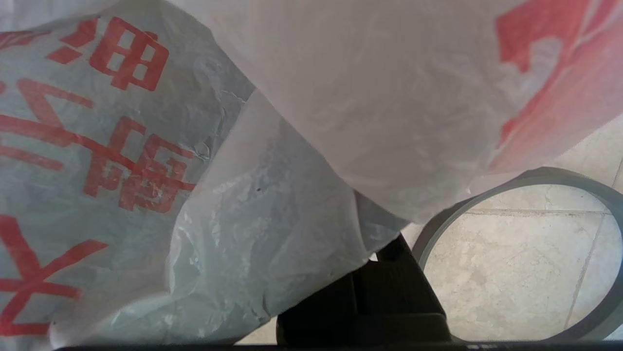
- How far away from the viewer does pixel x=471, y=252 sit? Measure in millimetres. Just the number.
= 341
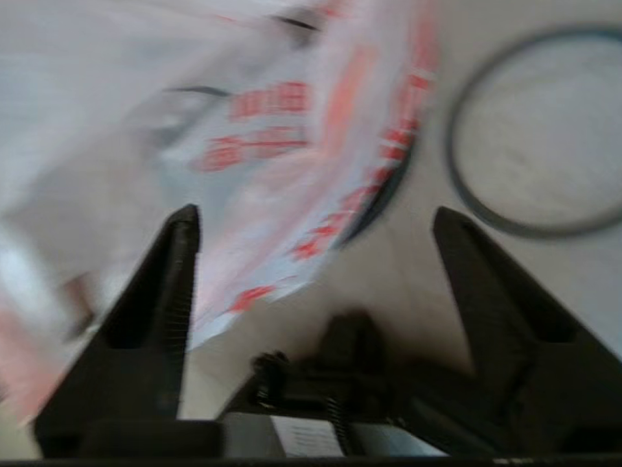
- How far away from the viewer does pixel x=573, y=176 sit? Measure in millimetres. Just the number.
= 502
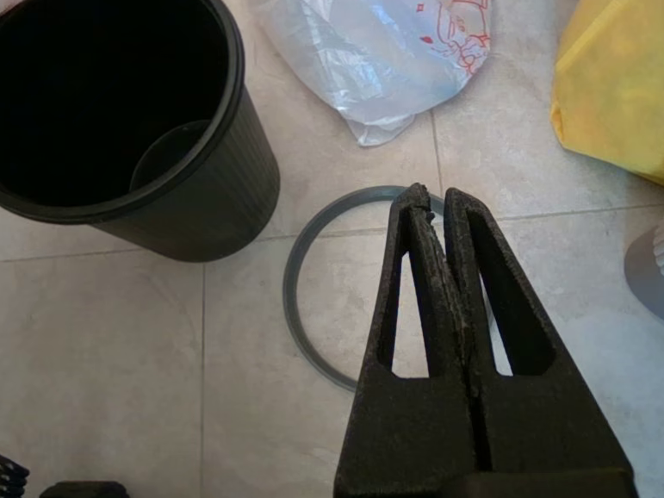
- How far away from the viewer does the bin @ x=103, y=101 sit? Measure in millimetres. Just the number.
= 624
